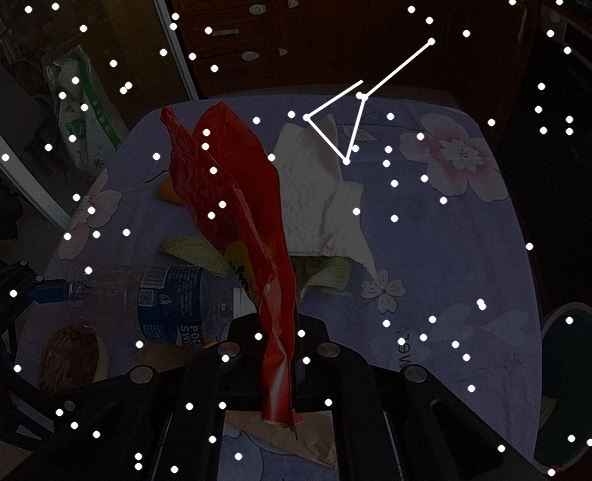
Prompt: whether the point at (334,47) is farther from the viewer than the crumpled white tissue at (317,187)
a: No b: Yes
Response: b: Yes

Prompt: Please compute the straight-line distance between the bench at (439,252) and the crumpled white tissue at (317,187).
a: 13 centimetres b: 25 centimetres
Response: a: 13 centimetres

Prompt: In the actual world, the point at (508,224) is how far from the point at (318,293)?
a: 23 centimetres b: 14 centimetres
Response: a: 23 centimetres

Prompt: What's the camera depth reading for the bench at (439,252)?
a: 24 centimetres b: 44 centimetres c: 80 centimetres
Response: a: 24 centimetres

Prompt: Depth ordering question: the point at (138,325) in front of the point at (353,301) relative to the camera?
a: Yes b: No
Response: a: Yes

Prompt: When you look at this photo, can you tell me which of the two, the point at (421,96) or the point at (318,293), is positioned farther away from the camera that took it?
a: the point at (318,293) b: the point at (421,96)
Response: b: the point at (421,96)

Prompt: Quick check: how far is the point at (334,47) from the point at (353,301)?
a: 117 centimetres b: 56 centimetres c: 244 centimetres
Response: a: 117 centimetres

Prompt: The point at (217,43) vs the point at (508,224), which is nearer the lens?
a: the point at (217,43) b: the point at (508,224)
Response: b: the point at (508,224)

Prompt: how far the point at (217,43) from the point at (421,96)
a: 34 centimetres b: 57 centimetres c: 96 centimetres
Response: c: 96 centimetres

